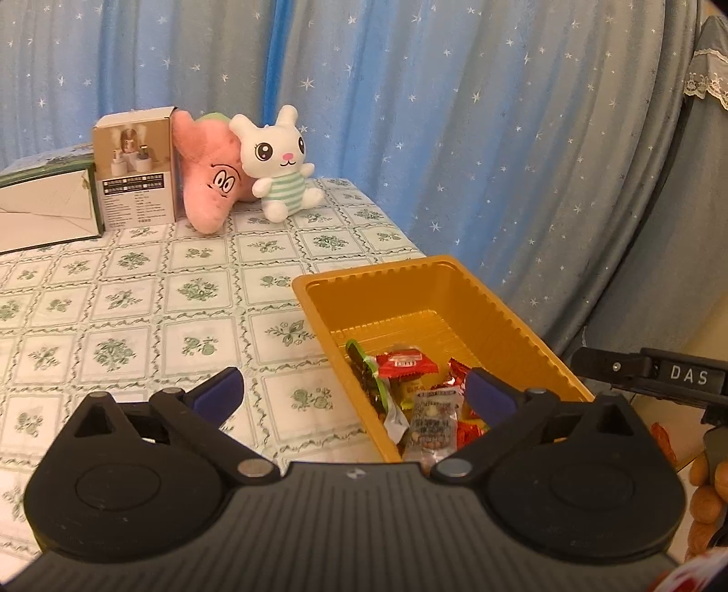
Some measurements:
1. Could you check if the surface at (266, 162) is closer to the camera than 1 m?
yes
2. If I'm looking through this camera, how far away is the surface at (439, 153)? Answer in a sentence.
I'd say 0.819 m.
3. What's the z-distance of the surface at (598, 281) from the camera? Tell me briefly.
1.021 m from the camera.
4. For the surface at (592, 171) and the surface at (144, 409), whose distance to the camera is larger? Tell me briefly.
Probably the surface at (592, 171).
